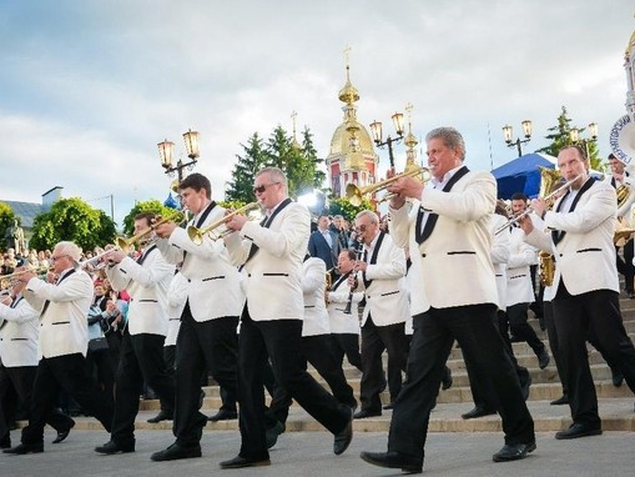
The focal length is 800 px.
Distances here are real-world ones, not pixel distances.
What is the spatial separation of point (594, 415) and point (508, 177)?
637 inches

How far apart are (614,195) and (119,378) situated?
5.32 m

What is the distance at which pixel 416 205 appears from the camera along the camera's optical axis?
630 centimetres

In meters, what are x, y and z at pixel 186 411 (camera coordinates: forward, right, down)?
(7.37, -1.21, 1.60)

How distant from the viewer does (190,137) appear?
20885 mm

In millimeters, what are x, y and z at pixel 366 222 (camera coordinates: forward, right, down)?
(10019, 609, -195)

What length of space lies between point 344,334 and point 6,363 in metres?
4.67

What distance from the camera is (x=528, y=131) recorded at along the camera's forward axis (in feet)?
105

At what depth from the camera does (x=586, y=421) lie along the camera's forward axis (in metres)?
6.82

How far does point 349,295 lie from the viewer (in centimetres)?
1131

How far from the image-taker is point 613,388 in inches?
364

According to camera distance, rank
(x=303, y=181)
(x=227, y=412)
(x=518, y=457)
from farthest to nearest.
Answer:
1. (x=303, y=181)
2. (x=227, y=412)
3. (x=518, y=457)

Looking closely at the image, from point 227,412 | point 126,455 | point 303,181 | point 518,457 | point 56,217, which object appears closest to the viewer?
point 518,457

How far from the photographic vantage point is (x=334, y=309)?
38.0 feet

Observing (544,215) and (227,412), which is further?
(227,412)

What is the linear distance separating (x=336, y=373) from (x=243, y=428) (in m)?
2.62

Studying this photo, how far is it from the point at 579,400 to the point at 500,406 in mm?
1349

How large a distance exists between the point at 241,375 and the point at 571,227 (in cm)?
311

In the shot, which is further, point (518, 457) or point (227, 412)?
point (227, 412)

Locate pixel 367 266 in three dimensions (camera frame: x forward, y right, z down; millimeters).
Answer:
(9863, 615, 346)

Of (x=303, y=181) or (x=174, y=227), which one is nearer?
(x=174, y=227)

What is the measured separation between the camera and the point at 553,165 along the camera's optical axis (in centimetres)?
2266

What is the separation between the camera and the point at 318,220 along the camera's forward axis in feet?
67.7
